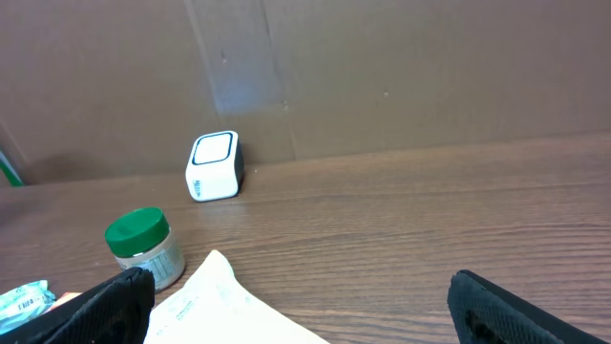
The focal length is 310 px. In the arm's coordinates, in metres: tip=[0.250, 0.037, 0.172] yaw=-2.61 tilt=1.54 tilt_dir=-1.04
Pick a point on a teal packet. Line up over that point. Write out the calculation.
Teal packet: at (29, 300)
Spot straight below the gripper: below the image
Offset right in the image ≈ -0.356 m
Offset up in the image ≈ 0.185 m
Image right, in the arm's axes = (cos(yaw), sin(yaw)) = (cos(-2.61), sin(-2.61)) = (-0.862, -0.507)
Image up, in the arm's axes = (-sin(yaw), cos(yaw)) = (0.507, -0.862)
Move = offset right · image right + offset up · image up = -0.356 · (-0.862, -0.507) + 0.185 · (0.507, -0.862) = (0.401, 0.021) m
New position = tip + move = (0.250, 0.037) + (0.401, 0.021) = (0.651, 0.058) m
Length of the move = √(0.401² + 0.021²) = 0.402 m
Lined up before the move (within 0.02 m)? 0.402 ≥ 0.02, so no
